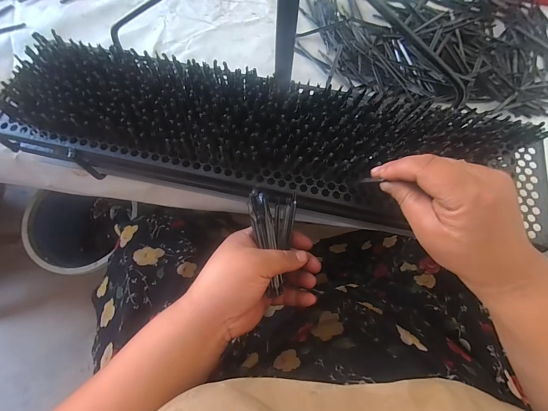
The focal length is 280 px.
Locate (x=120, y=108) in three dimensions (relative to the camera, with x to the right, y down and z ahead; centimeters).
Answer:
(-16.0, -10.1, 28.7)

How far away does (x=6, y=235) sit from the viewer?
87.8 centimetres

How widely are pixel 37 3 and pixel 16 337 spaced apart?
87.1 cm

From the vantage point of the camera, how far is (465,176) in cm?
19.7

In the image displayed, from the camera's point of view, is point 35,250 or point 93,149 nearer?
point 93,149

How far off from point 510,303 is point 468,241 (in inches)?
2.47

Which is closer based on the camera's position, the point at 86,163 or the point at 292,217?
the point at 292,217

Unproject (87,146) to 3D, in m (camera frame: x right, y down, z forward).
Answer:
(-0.209, -0.067, 0.310)

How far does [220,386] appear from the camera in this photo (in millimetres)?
211

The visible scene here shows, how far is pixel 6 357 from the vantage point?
0.796 m

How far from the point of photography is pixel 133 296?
0.385 meters

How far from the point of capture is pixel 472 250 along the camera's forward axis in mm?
212

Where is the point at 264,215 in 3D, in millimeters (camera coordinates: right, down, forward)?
(-11, 9, 291)

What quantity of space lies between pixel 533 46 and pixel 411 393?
573 mm

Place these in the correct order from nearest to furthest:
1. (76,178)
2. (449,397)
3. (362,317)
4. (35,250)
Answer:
(449,397)
(362,317)
(76,178)
(35,250)

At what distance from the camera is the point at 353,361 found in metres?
0.282

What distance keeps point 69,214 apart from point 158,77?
538 mm

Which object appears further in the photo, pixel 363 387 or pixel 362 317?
pixel 362 317

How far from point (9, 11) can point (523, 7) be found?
87.0 centimetres

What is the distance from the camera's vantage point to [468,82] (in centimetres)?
41.3

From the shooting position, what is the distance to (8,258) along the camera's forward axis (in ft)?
2.882

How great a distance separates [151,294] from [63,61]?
30.2 centimetres

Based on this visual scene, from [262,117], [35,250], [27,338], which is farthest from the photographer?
[27,338]
